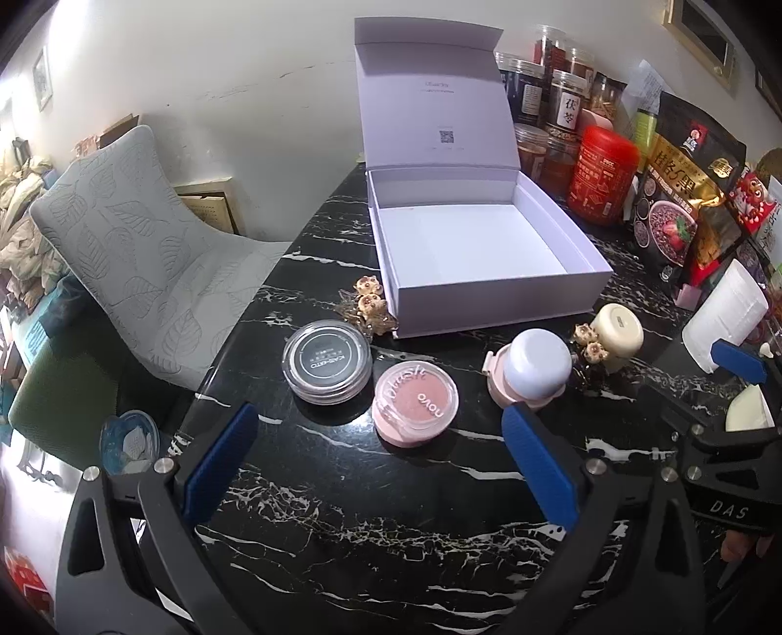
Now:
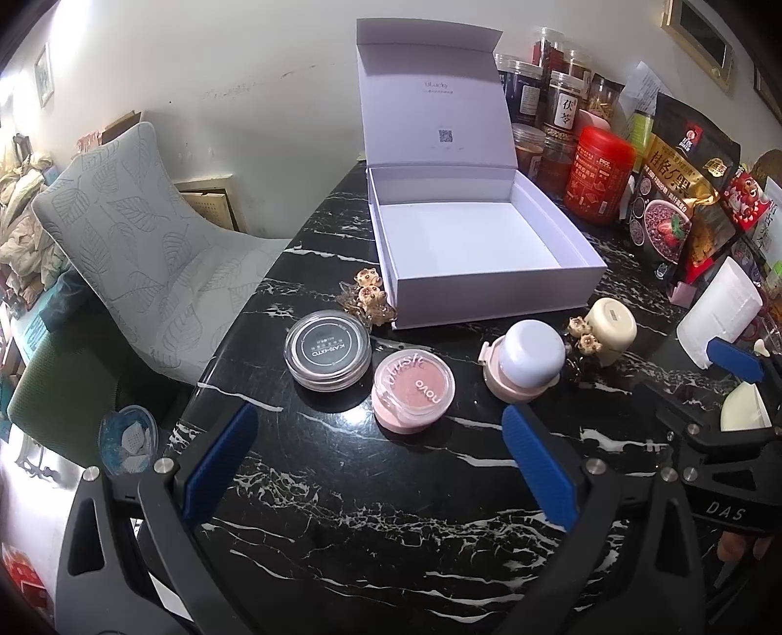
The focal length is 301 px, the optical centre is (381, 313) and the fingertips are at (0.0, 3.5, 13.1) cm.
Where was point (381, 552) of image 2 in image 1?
[383, 567]
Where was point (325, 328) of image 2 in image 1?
[324, 339]
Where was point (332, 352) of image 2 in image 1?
[331, 364]
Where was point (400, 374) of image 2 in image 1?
[402, 387]
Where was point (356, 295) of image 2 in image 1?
[355, 303]
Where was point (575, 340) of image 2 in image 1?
[581, 348]
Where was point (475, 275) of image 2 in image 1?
[478, 282]
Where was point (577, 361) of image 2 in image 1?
[583, 369]
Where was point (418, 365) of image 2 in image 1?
[420, 377]
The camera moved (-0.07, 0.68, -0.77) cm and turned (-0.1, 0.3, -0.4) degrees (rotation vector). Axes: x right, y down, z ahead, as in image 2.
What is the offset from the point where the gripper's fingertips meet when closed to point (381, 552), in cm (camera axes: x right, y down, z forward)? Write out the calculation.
Match in image 1: (383, 567)
Lens distortion: too large to triangulate
Depth ≈ 14.8 cm
Right of the camera ≈ 0.0 cm
Down from the camera ≈ 15.4 cm
From the fingertips = (right, down, depth) - fingertips = (0.0, 15.4, 14.8) - (0.0, 3.5, 13.1) = (0.0, 11.9, 1.7) cm
Between the fingers? no
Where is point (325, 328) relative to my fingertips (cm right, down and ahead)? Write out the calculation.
Match in image 1: (324, 339)
Lens distortion: small
Without the rotation = (324, 339) rotated by (0.1, -0.3, 0.4) degrees = (322, 338)
Parallax in y = 338 - 328 = 10 px
Pixels from centre = 338 - 313 = 25 px
Depth = (focal length * move down - pixels from centre * move ahead) / parallax = (301 * 0.68 - 25 * (-0.77)) / 10 = (204.68 - (-19.25)) / 10 = 223.93 / 10 = 22.4 cm
Right of the camera = (x - centre x) * depth / focal length = (325 - 381) * 22.4 / 301 = -4.2 cm
Down from the camera = (y - centre y) * depth / focal length = (328 - 313) * 22.4 / 301 = 1.1 cm
From the fingertips = (right, down, depth) - fingertips = (-4.2, 1.1, 22.4) - (0.0, 3.5, 13.1) = (-4.2, -2.4, 9.3) cm
Between the fingers? no
